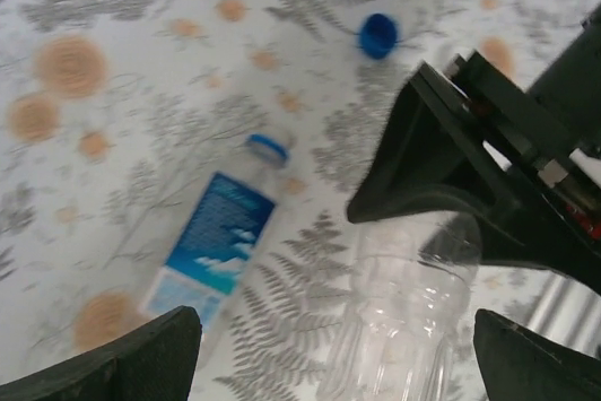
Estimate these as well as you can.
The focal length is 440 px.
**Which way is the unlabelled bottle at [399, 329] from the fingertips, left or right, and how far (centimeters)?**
right: 3.0

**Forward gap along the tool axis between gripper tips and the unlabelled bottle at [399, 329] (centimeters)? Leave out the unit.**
2.6

